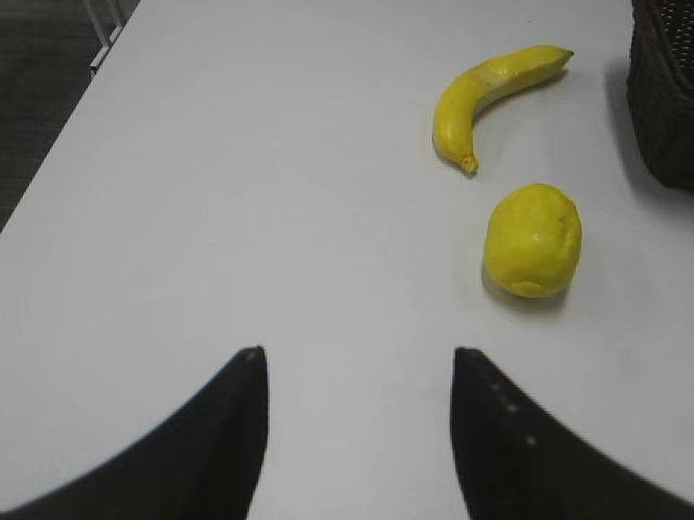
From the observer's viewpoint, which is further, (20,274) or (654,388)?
(20,274)

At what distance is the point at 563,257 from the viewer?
1.216 feet

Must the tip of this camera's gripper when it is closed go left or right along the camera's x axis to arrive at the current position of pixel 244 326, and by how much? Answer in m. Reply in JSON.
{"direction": "left", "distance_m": 0.082}

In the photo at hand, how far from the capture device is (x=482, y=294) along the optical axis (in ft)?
1.342

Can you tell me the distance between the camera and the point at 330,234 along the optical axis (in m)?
0.452

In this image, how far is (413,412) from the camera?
35.6cm

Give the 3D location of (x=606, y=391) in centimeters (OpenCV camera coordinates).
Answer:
(17.2, 9.9, 35.9)

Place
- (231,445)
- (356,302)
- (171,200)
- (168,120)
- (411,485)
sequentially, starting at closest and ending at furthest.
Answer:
(231,445)
(411,485)
(356,302)
(171,200)
(168,120)

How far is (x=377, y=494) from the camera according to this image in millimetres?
327

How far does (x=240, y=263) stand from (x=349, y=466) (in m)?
0.183

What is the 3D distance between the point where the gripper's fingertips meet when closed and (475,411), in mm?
30

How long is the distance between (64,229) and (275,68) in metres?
0.282

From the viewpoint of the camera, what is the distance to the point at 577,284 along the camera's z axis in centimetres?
41.1

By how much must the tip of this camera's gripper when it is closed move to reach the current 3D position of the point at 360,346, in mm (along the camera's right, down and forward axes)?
(5, 42, 267)

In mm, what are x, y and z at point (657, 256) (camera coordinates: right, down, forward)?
(242, 9, 423)

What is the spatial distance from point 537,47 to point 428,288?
306mm

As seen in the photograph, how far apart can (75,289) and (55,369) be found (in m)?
0.069

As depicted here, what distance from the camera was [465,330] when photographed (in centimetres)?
39.1

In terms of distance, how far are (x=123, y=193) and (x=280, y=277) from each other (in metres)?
0.182

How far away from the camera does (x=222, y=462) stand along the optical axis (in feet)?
0.282

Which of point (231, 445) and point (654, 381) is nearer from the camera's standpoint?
point (231, 445)

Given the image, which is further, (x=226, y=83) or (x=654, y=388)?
(x=226, y=83)

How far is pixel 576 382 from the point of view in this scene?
0.363 metres

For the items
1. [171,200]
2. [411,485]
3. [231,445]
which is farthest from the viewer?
[171,200]

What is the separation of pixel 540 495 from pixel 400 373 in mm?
311

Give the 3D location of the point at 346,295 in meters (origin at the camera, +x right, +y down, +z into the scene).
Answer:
(-0.003, 0.040, 0.414)

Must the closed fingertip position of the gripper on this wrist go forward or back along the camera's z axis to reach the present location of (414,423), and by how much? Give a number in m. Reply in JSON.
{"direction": "forward", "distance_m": 0.232}
